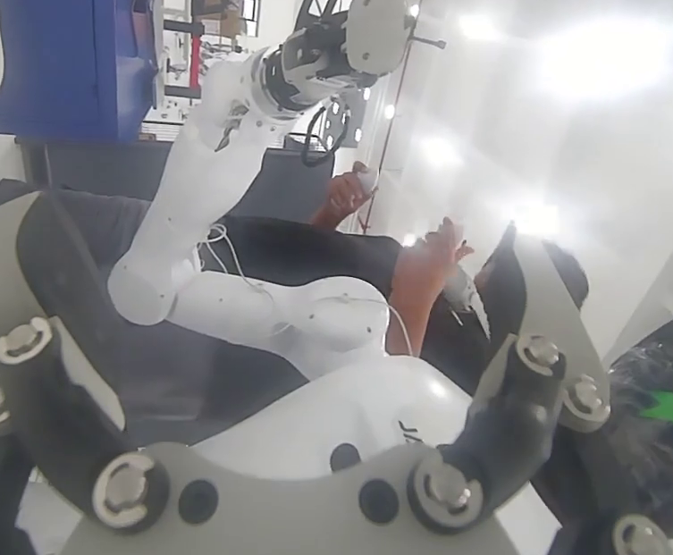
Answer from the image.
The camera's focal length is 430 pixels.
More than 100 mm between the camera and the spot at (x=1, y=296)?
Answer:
nope
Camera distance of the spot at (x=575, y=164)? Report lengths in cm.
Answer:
479.9 cm
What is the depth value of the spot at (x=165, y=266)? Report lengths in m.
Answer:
0.567 m
